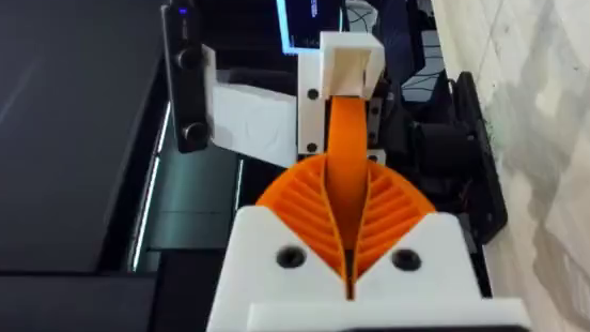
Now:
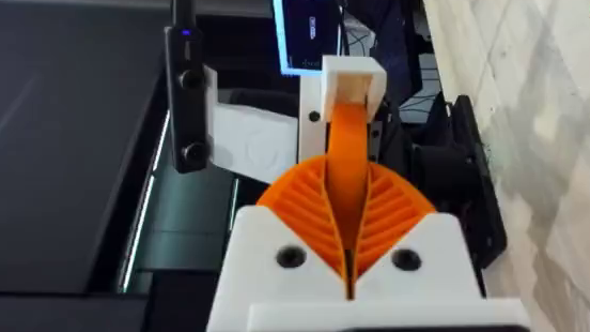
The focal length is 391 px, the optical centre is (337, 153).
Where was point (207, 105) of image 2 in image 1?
[207, 85]
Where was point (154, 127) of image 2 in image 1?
[157, 109]
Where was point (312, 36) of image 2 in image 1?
[314, 15]
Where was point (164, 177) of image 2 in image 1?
[168, 158]
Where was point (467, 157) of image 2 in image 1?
[469, 135]
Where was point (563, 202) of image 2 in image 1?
[564, 178]
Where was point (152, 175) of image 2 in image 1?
[157, 156]
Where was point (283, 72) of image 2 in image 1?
[285, 51]
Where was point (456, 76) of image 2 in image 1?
[459, 52]
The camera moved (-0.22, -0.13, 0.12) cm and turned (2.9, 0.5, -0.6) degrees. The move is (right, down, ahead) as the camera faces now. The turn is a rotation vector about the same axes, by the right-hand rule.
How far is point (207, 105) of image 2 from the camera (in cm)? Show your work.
Same point in image 1: (207, 85)
Lens distortion: small
Without the rotation = (207, 85) rotated by (-2.9, -0.5, 0.6) degrees = (205, 104)
Disparity in x = 205 − 207 = -2 px, too small to triangulate
Depth ≈ 32.9 cm
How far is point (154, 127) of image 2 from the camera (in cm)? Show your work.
Same point in image 1: (157, 109)
Lens distortion: small
Without the rotation = (157, 109) rotated by (-2.9, -0.5, 0.6) degrees = (154, 127)
Disparity in x = 154 − 154 = 0 px, too small to triangulate
Depth ≈ 312.7 cm
